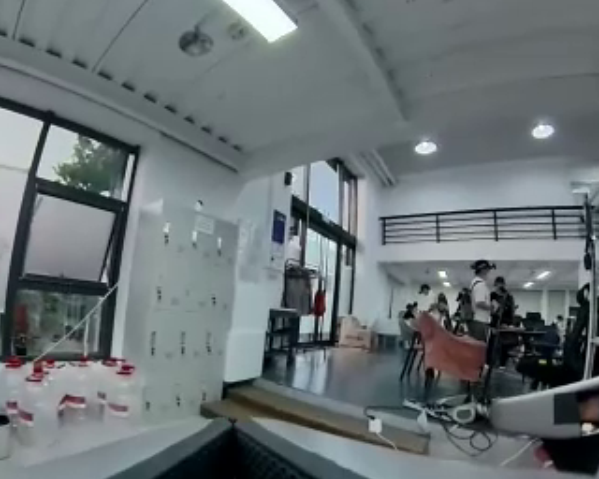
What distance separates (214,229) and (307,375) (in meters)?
1.99

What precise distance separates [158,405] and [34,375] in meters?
0.97

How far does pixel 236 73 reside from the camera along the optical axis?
2.16 m

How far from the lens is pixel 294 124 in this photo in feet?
9.38

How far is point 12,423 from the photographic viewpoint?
0.89 meters

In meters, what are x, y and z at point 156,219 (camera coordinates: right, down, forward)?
(-1.113, -0.184, 2.046)

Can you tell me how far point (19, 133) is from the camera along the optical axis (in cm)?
159.7

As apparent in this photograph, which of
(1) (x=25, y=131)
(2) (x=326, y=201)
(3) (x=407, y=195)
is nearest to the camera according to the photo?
(1) (x=25, y=131)

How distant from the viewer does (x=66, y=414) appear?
1.26 m

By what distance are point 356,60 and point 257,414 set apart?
115.12 inches

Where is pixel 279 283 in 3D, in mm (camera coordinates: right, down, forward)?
(-270, 625, 4014)

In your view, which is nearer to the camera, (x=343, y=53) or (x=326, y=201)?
(x=343, y=53)

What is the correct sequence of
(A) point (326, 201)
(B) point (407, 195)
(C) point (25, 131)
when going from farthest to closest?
(B) point (407, 195) → (A) point (326, 201) → (C) point (25, 131)

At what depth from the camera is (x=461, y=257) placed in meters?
6.77

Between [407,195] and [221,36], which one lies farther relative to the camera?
[407,195]

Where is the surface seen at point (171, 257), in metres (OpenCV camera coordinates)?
(-0.982, 0.120, 2.024)

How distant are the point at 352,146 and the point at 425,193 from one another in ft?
18.17

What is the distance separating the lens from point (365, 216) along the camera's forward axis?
6.97 meters

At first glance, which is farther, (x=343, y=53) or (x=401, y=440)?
(x=343, y=53)

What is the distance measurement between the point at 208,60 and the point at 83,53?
101.1cm

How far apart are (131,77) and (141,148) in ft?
2.42

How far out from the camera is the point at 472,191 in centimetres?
693.4

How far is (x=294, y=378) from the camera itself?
2.83m
